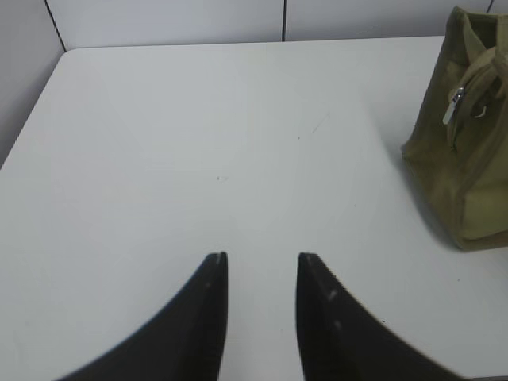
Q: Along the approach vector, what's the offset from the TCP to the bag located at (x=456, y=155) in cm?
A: 28.0 centimeters
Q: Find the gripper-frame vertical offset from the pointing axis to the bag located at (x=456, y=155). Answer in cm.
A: 4.9 centimeters down
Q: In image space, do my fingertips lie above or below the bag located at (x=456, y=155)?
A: below
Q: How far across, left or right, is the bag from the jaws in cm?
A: 20.0 centimeters to the right
